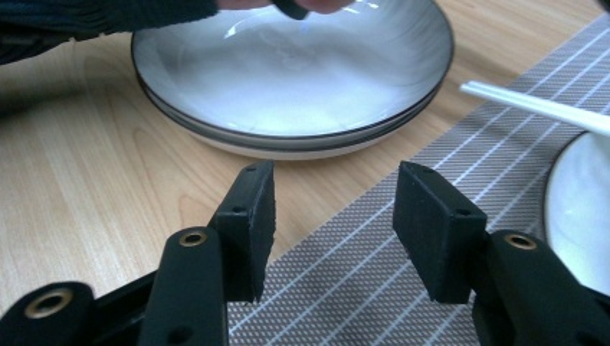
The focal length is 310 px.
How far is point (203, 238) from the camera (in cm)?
6.6
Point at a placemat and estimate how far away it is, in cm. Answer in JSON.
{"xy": [346, 296], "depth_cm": 12.9}
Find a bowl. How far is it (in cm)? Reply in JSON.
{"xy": [287, 90], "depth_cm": 19.1}
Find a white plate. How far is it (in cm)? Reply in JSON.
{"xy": [577, 198], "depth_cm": 14.0}
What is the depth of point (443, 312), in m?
0.13
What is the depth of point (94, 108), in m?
0.19
